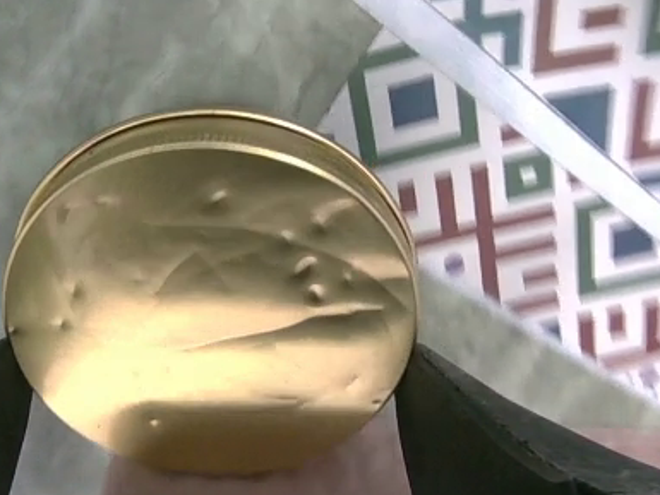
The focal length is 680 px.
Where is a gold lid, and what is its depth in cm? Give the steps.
Position in the image: (211, 276)
Opposite edges: (6, 292), (415, 292)
Size in pixels = 415 - 6 = 409 px
Real size ~ 7.7 cm
Distance = focal length * real size / size in pixels = 680 * 7.7 / 409 = 12.8 cm
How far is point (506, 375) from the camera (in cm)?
17.1
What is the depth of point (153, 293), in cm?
12.5
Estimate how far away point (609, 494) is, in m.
0.070
